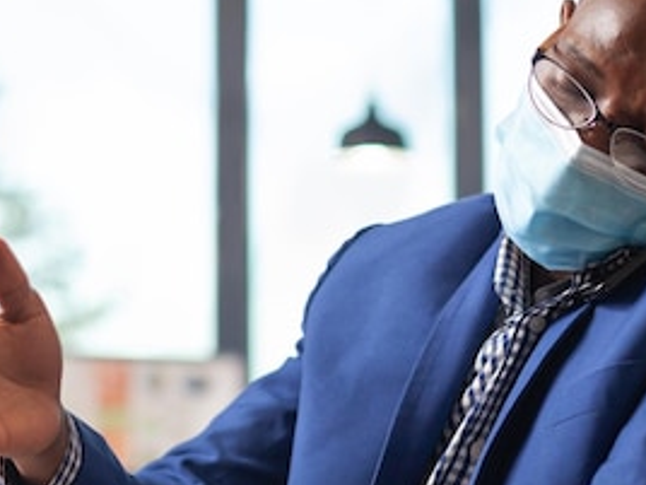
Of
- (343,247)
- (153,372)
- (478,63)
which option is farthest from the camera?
(478,63)

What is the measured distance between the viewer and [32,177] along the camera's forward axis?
7.49 m

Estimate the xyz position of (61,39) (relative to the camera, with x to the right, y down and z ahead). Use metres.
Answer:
(-0.95, -0.73, 7.54)

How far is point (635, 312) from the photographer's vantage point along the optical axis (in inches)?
56.8

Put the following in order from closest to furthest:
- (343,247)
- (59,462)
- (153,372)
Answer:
1. (59,462)
2. (343,247)
3. (153,372)

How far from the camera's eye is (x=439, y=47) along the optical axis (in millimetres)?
7599

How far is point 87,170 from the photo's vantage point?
7484 millimetres

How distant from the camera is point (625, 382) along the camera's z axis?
4.61 ft

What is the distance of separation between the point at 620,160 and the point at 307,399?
315 millimetres

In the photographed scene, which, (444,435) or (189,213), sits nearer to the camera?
(444,435)

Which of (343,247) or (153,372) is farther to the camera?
(153,372)

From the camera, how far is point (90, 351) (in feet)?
24.1

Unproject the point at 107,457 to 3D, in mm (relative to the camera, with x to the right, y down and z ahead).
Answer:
(-158, 157, 1511)

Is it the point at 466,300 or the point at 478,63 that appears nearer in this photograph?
the point at 466,300

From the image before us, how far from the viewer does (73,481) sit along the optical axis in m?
1.47

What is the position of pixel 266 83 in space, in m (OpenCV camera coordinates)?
(-0.21, -0.58, 7.54)

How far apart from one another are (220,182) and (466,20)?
1.10 meters

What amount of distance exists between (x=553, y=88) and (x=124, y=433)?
4.90m

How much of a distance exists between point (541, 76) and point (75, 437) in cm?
45

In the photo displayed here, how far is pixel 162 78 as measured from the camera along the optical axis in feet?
24.7

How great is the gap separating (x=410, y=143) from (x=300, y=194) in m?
0.49

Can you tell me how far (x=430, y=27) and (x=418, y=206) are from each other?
0.68 meters

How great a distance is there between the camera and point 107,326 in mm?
7423
